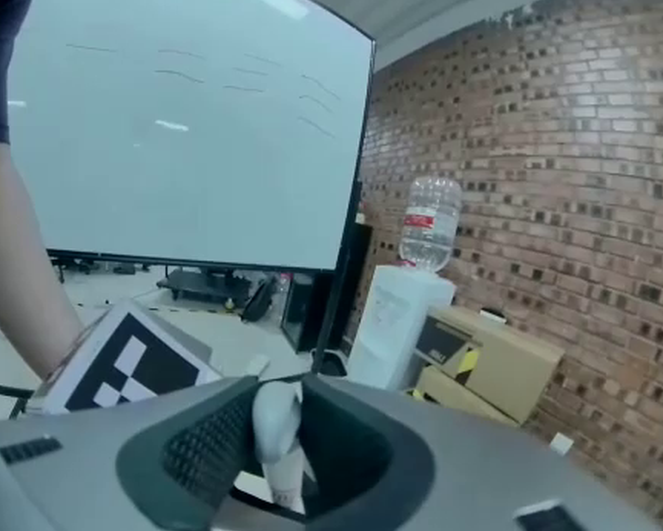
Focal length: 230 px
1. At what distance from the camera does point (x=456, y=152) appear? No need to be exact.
I'd estimate 1.3m.
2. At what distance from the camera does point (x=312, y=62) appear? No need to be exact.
I'd estimate 0.6m.
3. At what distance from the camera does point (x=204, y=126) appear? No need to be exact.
I'd estimate 0.4m.
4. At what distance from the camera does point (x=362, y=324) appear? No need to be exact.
I'd estimate 1.3m.
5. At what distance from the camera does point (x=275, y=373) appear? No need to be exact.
I'd estimate 1.4m.
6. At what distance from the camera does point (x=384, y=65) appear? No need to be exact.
I'd estimate 1.7m.
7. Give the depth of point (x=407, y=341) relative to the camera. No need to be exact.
Depth: 1.0m.
